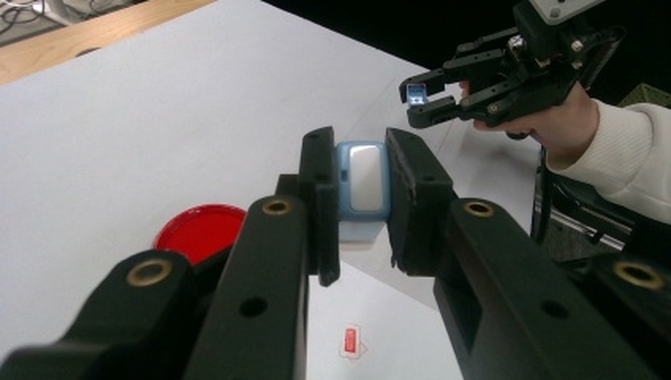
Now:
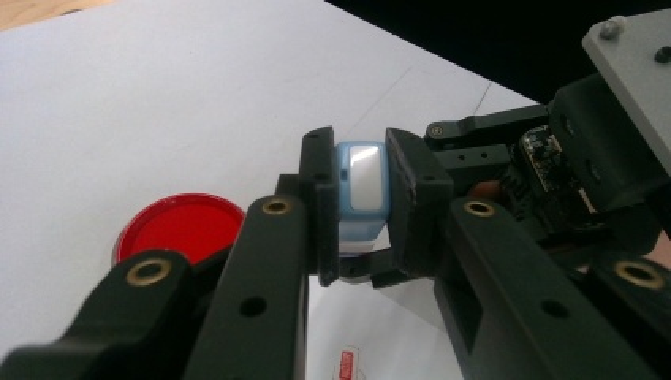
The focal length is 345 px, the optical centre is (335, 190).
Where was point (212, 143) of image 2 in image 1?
[223, 160]
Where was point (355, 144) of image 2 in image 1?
moved
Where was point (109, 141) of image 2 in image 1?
[134, 165]
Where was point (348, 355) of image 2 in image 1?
[351, 331]
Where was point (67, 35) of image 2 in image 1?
[86, 73]
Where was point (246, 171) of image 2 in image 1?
[254, 183]
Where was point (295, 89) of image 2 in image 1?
[291, 107]
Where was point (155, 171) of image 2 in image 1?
[176, 188]
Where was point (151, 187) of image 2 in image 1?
[173, 202]
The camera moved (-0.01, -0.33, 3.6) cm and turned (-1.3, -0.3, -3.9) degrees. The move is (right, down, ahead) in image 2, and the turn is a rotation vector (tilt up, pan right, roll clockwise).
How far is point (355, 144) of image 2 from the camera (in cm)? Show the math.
Same point in image 1: it moved, so can't triangulate
Depth ≈ 10.7 cm
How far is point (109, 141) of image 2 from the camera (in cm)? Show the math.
Same point in image 1: (134, 165)
Lens distortion: small
Corrected for the turn = (134, 165) rotated by (1.3, 0.3, 3.9) degrees = (138, 144)
Disparity in x = 138 - 109 = 29 px
Pixels from centre = 138 - 335 = -197 px
Depth = (focal length * move right - pixels from centre * move ahead) / disparity = (345 * (-0.01) - (-197) * 3.6) / 29 = (-3.45 - (-709.2)) / 29 = 705.75 / 29 = 24.3 cm
